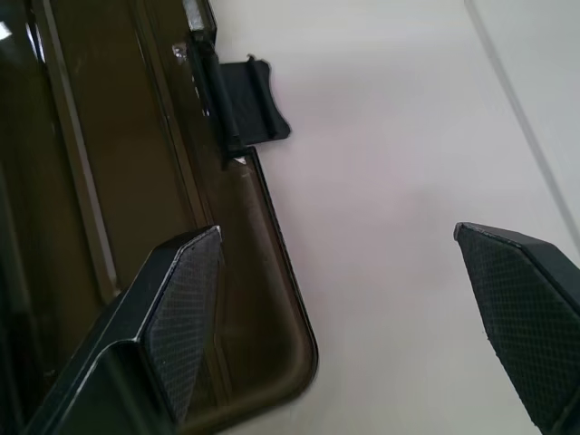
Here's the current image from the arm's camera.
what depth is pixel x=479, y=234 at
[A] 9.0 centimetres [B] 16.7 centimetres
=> A
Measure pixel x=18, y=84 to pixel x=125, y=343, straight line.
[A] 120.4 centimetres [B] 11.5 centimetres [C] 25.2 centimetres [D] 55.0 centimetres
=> B
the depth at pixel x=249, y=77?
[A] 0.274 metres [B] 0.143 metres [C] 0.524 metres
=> B
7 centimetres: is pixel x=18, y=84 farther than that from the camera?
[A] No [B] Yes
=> B
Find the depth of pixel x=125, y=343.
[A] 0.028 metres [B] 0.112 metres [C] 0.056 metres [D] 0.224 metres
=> C
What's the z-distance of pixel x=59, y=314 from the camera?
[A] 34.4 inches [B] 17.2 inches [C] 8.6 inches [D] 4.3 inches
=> D
